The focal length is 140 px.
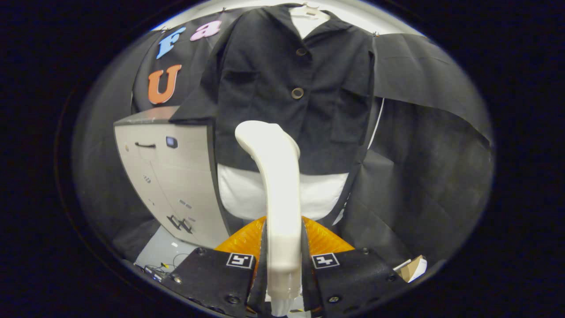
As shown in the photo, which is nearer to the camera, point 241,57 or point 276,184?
point 276,184

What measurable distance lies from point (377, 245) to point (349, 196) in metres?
0.50

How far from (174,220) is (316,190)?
672 mm

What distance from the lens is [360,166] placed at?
35.14 inches

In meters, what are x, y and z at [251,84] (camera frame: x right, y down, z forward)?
(-0.072, -0.180, 0.247)

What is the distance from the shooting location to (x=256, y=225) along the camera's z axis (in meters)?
0.11

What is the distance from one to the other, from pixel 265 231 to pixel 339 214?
116.6cm

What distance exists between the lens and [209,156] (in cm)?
32.5

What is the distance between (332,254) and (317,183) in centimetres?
27.8

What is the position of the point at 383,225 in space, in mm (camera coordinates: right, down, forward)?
(606, 466, 634)

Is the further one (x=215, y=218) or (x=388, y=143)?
(x=388, y=143)

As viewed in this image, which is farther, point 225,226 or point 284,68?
point 225,226

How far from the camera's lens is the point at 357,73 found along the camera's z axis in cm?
27.1

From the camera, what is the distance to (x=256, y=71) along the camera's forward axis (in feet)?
0.79

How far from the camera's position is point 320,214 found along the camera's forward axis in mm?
364

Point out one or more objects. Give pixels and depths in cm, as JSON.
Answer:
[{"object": "jacket", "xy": [296, 88], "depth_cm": 25.9}, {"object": "white garment", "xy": [247, 194], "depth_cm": 32.4}, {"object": "pale cabinet", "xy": [172, 177], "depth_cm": 33.7}, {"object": "garment steamer", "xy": [276, 186], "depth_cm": 12.4}]

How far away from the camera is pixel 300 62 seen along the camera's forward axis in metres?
0.24

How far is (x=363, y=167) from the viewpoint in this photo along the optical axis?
88.2 centimetres
